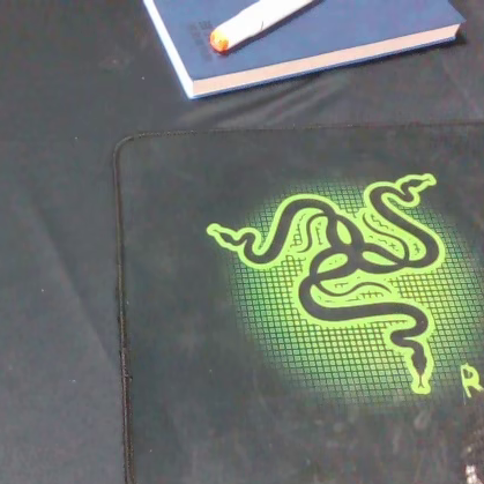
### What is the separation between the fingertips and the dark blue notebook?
The Euclidean distance from the gripper fingertips to the dark blue notebook is 44.8cm.

